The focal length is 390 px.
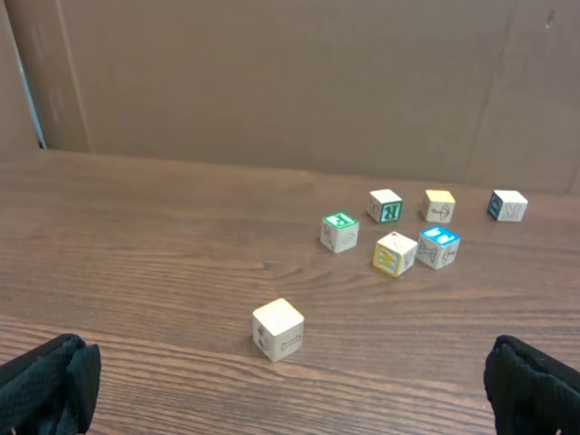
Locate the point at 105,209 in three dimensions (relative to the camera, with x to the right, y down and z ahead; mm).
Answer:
(-236, -10, 494)

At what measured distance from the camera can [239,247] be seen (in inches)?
17.08

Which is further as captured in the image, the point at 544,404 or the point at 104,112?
the point at 104,112

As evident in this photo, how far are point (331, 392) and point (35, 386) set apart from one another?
0.238 metres

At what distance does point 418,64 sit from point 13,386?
1.883 feet

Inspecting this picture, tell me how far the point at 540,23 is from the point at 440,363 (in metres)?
0.446

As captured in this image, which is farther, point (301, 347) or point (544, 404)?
point (301, 347)

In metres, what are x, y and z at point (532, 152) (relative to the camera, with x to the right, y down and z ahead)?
(0.346, -0.093, 0.569)

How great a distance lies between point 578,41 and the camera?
497 mm

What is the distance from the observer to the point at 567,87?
52.2cm

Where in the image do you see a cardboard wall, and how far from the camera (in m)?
(288, 83), 0.585 m

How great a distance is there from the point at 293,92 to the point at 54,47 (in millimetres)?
399

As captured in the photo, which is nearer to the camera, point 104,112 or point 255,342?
point 255,342

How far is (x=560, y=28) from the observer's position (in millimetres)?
494

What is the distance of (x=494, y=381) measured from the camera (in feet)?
0.301

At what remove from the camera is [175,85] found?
24.29 inches

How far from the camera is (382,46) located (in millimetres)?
537

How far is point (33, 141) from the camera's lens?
27.39 inches
